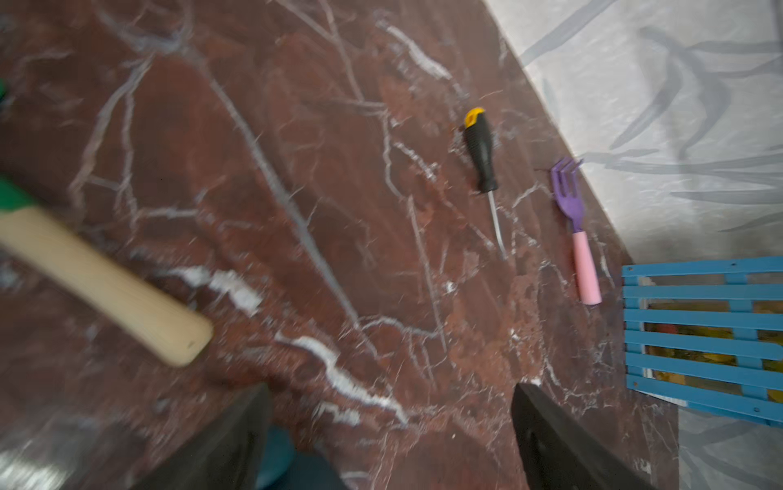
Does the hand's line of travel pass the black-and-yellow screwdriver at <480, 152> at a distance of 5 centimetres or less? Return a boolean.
False
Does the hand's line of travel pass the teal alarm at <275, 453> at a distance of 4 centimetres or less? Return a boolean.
False
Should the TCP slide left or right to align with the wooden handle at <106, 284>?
Confirmed: left.
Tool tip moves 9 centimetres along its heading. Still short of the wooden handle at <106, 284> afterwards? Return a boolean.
False
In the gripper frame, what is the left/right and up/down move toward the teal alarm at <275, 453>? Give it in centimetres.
Move 6.2 centimetres left and 7.5 centimetres down.
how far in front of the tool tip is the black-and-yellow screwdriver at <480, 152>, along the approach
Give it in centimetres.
Still 25.0 centimetres.
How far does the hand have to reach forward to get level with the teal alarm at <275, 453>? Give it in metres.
Approximately 0.023 metres.
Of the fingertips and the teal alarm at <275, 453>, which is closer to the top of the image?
The fingertips are closer to the top edge than the teal alarm at <275, 453>.
